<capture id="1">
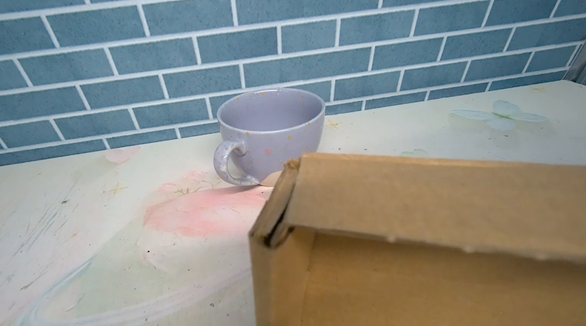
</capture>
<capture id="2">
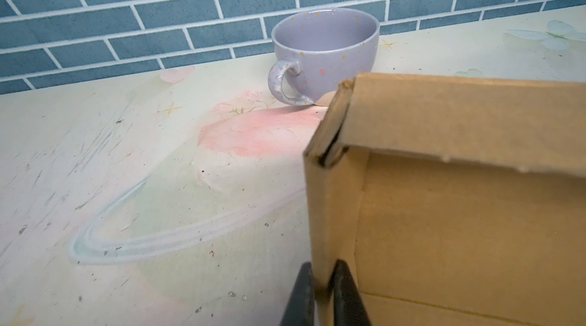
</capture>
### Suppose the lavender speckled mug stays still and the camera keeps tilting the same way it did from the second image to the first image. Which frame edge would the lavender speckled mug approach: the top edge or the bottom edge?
the bottom edge

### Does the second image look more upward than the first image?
no

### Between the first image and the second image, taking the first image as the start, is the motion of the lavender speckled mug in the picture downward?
no

